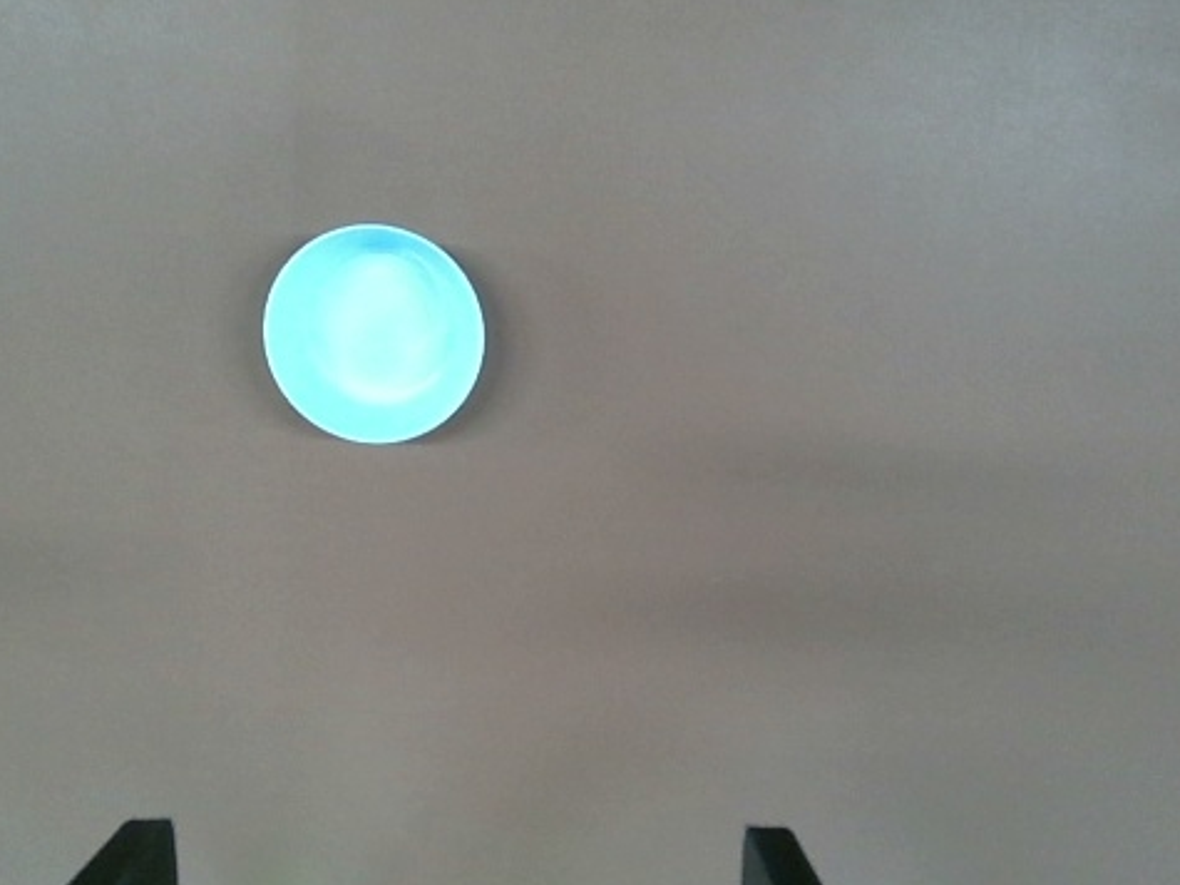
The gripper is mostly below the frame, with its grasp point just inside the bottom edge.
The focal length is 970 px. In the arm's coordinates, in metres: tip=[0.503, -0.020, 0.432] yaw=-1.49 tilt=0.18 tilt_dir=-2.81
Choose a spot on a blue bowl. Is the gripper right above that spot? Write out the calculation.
Blue bowl: pixel (373, 316)
Spot straight below the gripper: (473, 389)
Offset right in the picture ≈ -0.057 m
Offset up in the picture ≈ 0.045 m
Picture right, in the arm's axes = (cos(yaw), sin(yaw)) = (cos(-1.49), sin(-1.49)) = (0.081, -0.997)
Picture up, in the arm's axes = (-sin(yaw), cos(yaw)) = (0.997, 0.081)
Move = offset right × picture right + offset up × picture up = -0.057 × (0.081, -0.997) + 0.045 × (0.997, 0.081) = (0.040, 0.060) m
Target = tip + move = (0.503, -0.020) + (0.040, 0.060) = (0.543, 0.040) m
Distance to move = √(0.040² + 0.060²) = 0.072 m
Lined up (within 0.02 m)? 0.072 ≥ 0.02, so no
